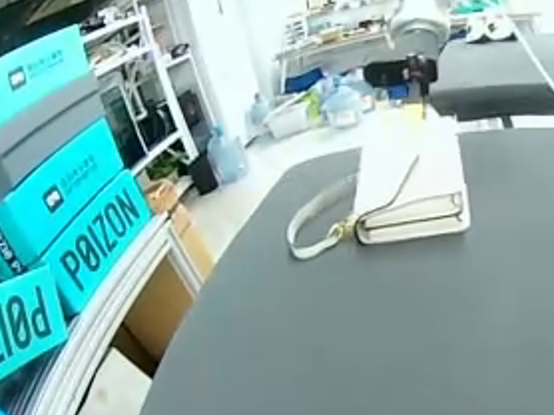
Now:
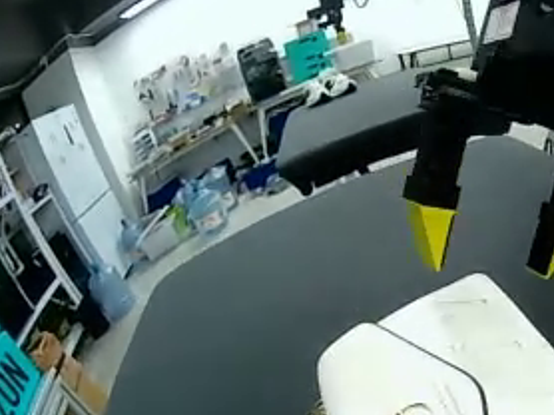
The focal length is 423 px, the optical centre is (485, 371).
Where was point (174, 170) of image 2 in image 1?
[318, 61]
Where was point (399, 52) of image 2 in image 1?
out of view
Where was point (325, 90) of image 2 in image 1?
[487, 32]
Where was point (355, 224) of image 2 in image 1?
[487, 172]
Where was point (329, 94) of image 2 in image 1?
[490, 36]
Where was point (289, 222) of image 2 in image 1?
hidden
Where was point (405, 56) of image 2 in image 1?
out of view
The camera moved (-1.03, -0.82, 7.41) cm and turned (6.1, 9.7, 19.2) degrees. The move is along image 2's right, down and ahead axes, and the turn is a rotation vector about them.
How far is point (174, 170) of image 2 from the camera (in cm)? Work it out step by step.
Same point in image 1: (318, 61)
Lens distortion: too large to triangulate
Depth ≈ 298.5 cm
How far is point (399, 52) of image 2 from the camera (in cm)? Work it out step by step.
Same point in image 1: out of view, so can't triangulate
Depth ≈ 337.5 cm
